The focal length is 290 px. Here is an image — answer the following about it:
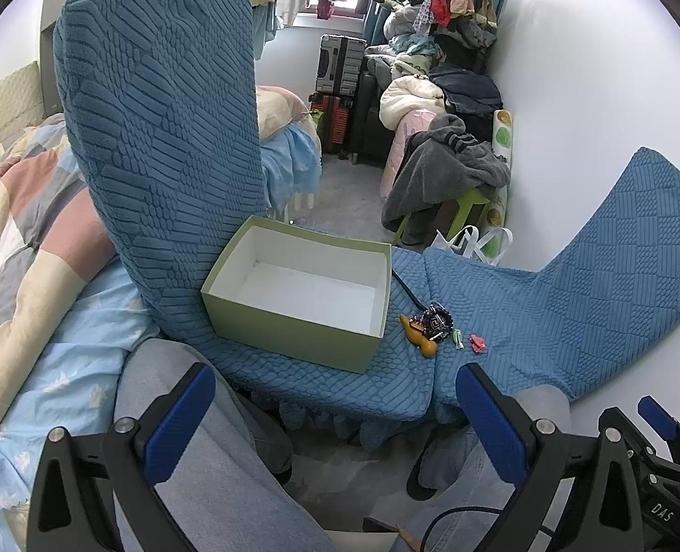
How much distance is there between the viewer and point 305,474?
61.2cm

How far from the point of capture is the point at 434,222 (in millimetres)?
1186

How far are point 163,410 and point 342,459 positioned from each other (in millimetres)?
742

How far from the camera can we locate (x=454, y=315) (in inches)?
20.28

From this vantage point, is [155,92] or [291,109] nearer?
[155,92]

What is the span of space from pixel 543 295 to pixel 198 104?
0.801 metres

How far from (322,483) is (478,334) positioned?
21.31 inches

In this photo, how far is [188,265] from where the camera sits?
322mm

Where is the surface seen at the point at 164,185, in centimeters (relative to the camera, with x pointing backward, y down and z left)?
(-25.5, -10.0, 18.9)

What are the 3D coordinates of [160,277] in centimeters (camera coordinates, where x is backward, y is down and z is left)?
(-27.7, 0.1, 20.2)

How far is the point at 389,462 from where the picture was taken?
66.7 centimetres

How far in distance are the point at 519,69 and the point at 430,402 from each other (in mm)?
1449

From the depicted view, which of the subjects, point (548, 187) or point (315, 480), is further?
point (548, 187)

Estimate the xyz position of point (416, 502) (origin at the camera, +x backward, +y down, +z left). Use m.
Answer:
(-0.588, 0.629, -0.219)

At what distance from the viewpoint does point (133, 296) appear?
278 millimetres

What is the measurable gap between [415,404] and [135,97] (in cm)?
51.4

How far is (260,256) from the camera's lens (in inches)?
20.33

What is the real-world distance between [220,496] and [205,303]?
24.7 cm

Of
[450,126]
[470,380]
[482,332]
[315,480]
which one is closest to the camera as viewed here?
[470,380]

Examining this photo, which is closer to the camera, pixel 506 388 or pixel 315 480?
pixel 506 388

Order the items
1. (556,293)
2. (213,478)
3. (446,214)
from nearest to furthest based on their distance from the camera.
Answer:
(213,478)
(556,293)
(446,214)

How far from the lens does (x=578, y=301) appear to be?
1.601 ft

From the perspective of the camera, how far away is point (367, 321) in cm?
47.7
